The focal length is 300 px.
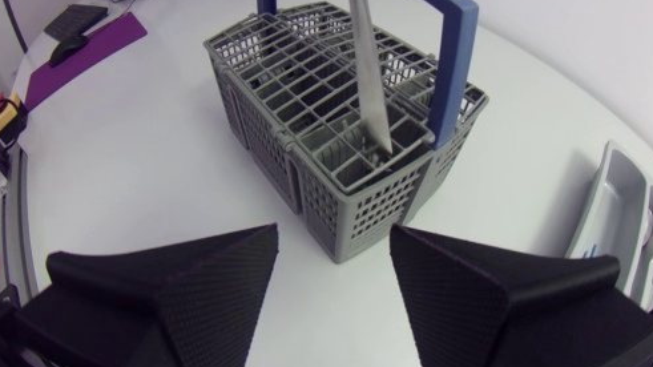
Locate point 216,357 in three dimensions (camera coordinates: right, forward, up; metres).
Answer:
(-0.031, 0.070, -0.049)

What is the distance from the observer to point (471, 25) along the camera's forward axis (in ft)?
0.405

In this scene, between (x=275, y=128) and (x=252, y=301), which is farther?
(x=275, y=128)

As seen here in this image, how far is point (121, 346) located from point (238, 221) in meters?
0.245

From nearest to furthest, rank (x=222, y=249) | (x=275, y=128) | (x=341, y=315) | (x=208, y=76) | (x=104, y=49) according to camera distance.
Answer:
(x=222, y=249) < (x=275, y=128) < (x=341, y=315) < (x=208, y=76) < (x=104, y=49)

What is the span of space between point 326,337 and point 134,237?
0.211 m

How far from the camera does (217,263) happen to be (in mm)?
72

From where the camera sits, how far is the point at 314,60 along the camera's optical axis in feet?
0.753

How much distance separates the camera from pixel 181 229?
0.273m

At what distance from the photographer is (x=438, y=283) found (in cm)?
7.5

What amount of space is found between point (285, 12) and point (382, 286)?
0.926 ft

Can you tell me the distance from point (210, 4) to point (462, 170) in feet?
2.106

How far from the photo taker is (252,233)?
0.099m

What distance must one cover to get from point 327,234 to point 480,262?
0.169 meters

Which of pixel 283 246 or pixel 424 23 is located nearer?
pixel 283 246

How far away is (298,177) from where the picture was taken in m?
0.209

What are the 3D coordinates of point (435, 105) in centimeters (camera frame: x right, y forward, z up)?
(6.4, 16.6, 4.5)

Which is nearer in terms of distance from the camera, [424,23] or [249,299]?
[249,299]

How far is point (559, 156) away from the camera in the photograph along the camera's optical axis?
1.060 ft

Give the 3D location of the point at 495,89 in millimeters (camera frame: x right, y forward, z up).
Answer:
(260, 397, 139)

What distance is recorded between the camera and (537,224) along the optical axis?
27.0cm

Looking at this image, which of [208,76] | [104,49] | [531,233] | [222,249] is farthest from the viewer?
[104,49]

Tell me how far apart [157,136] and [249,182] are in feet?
0.505
